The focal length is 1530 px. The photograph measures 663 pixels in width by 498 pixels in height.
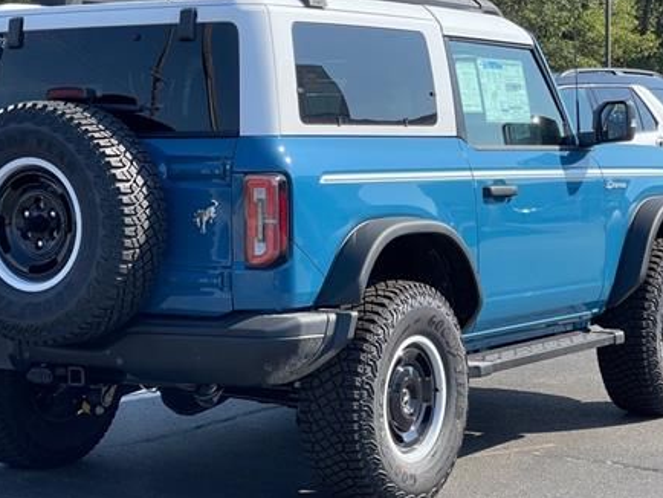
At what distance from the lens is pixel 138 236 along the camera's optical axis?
18.6 feet

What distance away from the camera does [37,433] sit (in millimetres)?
7032

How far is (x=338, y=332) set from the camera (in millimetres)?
5816

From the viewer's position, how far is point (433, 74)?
6.75m

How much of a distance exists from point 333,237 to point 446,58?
53.6 inches

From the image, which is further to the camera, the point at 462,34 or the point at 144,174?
the point at 462,34

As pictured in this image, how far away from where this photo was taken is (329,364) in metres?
5.99

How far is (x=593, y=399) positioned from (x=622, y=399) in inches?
25.4

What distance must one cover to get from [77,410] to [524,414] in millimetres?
2502

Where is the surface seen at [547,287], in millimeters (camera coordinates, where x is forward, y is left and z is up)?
(7337, -1037, -187)

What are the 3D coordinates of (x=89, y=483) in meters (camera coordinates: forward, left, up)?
(6.91, 1.10, -1.06)

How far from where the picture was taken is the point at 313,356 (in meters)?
5.75

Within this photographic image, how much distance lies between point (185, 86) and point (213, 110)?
20cm

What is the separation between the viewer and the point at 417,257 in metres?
6.65

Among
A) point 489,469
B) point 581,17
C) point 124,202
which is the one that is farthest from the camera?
point 581,17

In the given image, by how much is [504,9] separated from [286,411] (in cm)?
4525

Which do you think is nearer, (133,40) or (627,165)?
(133,40)

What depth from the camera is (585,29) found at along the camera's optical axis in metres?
54.0

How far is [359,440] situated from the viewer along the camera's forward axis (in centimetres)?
592

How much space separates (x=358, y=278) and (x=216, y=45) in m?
1.07

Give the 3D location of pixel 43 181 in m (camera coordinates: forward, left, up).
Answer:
(5.86, 1.11, 0.26)

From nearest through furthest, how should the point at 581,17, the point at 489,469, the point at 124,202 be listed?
1. the point at 124,202
2. the point at 489,469
3. the point at 581,17

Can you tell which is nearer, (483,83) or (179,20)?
(179,20)
